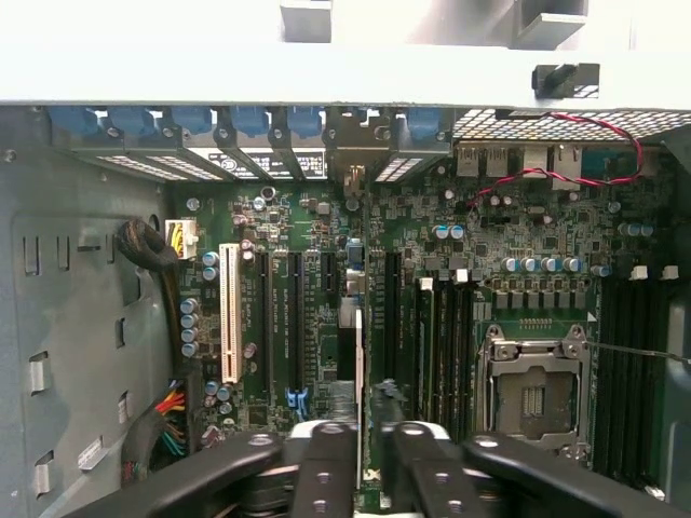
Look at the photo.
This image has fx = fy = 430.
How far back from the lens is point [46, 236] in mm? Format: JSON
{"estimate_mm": 158}
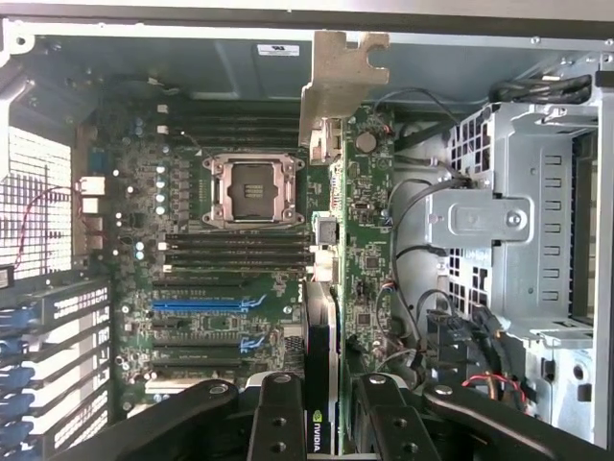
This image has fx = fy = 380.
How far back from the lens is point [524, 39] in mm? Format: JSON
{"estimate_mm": 243}
